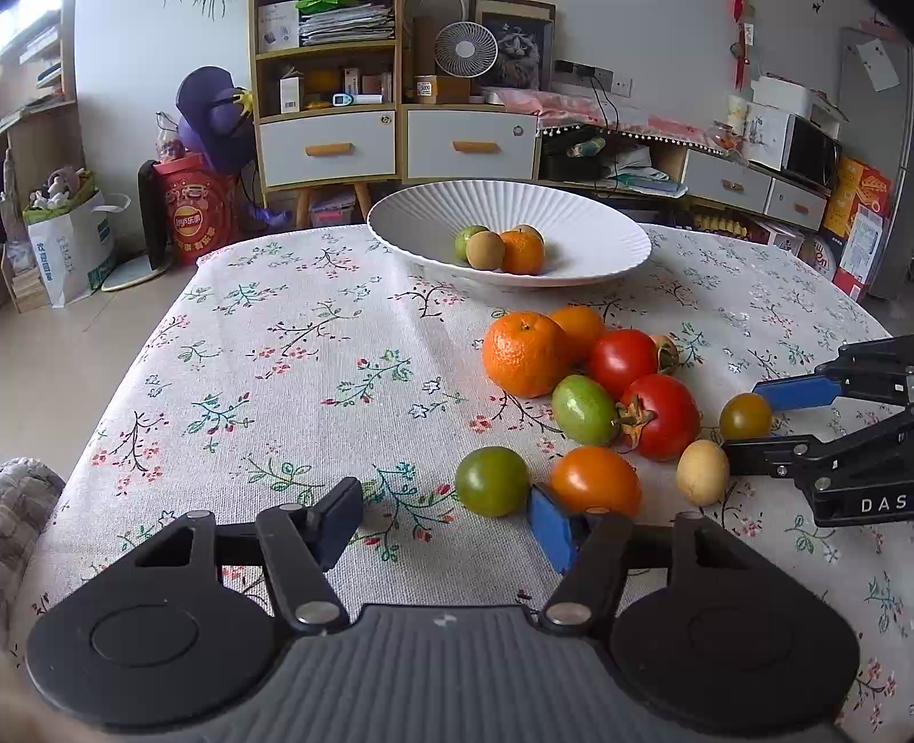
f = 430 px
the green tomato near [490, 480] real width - 2.6 centimetres
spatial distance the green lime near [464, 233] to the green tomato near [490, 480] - 20.0 centimetres
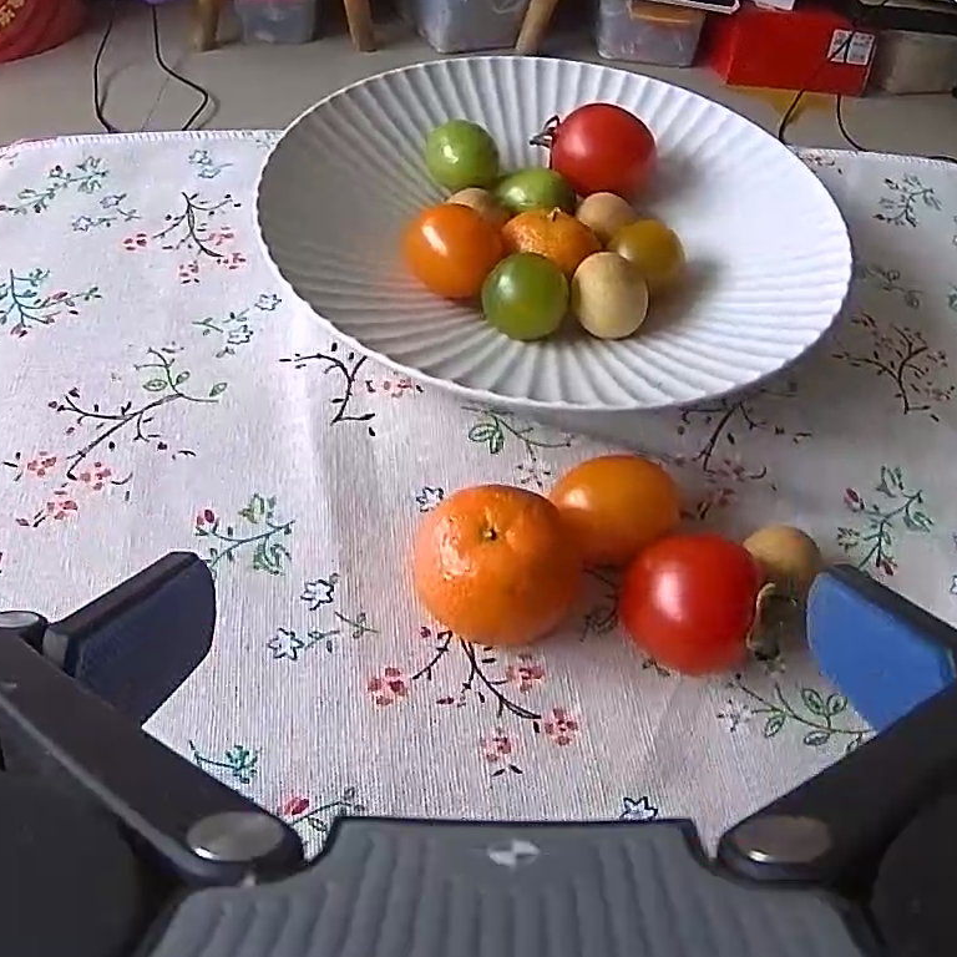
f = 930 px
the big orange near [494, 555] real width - 4.1 centimetres
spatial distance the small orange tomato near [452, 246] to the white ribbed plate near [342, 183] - 6.0 centimetres
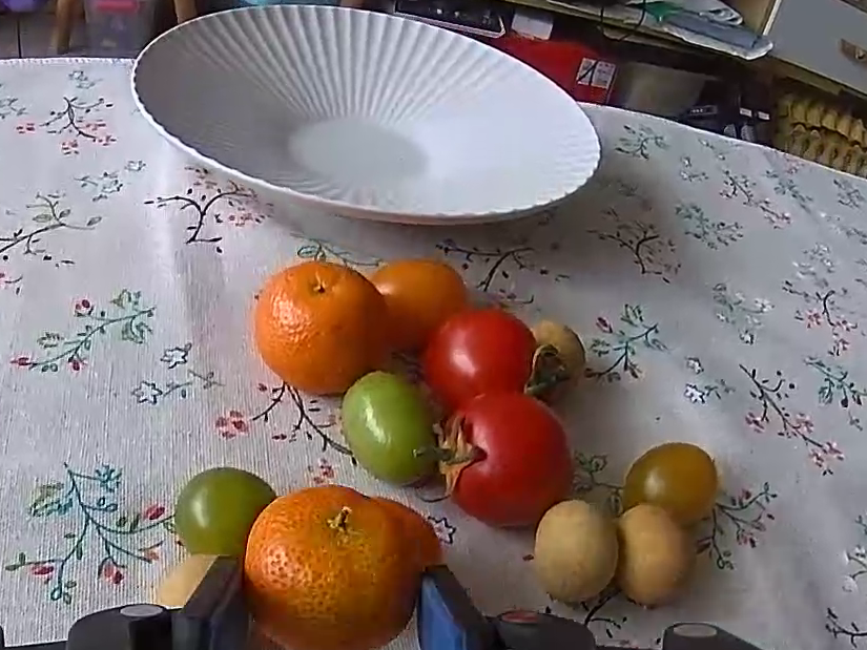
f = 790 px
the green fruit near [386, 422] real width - 2.6 centimetres
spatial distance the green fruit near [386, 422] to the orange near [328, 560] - 8.2 centimetres
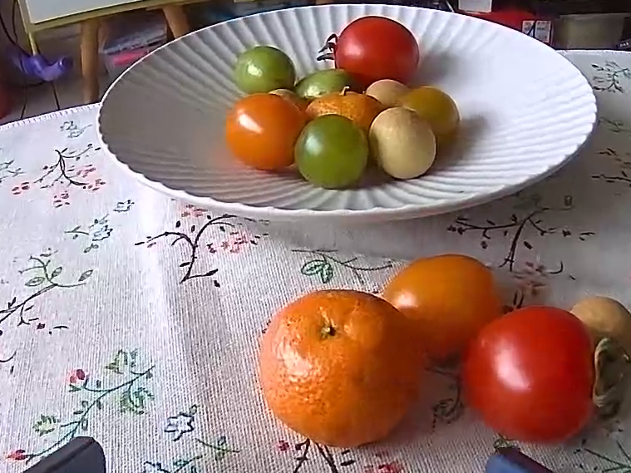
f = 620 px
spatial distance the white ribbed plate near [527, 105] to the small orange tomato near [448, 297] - 12.4 centimetres
